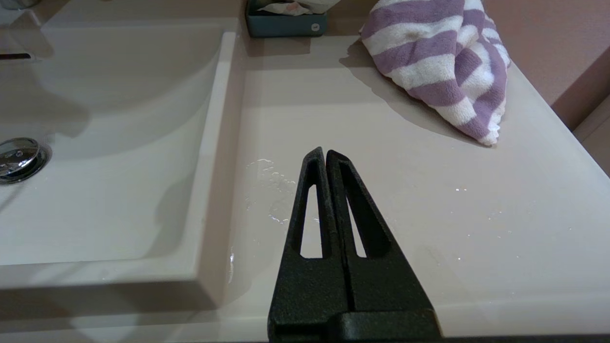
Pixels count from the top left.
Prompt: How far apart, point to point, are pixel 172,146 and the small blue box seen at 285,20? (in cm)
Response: The distance is about 22.7 cm.

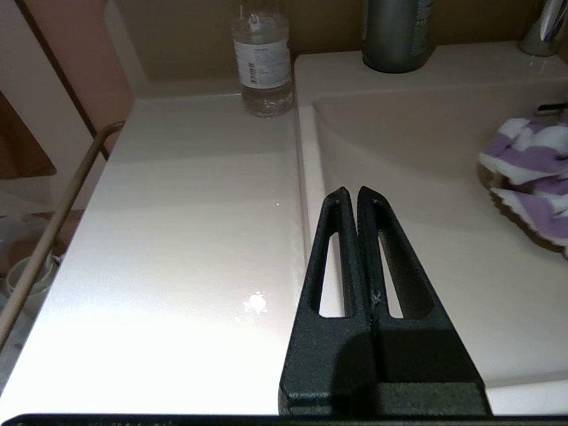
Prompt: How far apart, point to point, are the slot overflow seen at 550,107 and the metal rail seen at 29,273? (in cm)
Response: The distance is about 56.0 cm.

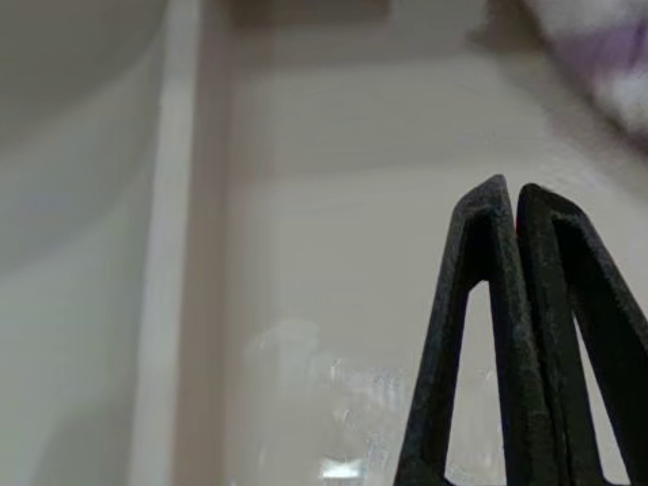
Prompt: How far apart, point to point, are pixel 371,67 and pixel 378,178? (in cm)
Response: The distance is about 7.5 cm.

